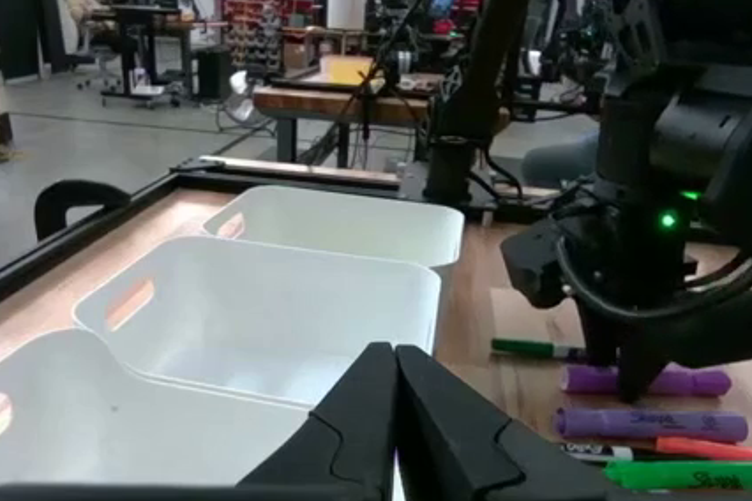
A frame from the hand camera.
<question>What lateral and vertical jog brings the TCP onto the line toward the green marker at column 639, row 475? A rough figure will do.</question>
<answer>The move is 6 inches right and 6 inches down.</answer>
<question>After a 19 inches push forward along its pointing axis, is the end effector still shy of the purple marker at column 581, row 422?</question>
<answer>Nope</answer>
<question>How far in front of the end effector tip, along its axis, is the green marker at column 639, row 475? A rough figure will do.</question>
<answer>I'd say 6 inches.</answer>
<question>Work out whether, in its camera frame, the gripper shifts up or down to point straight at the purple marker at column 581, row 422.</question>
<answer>It's down.</answer>
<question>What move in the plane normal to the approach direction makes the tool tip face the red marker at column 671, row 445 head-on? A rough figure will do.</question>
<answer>The offset is 7 inches right and 6 inches down.</answer>
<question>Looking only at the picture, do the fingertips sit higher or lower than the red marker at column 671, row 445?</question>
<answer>The fingertips are higher in the picture.</answer>
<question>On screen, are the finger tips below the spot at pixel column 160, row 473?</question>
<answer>Nope.</answer>
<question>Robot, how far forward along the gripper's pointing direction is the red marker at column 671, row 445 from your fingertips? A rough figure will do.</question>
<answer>7 inches more.</answer>
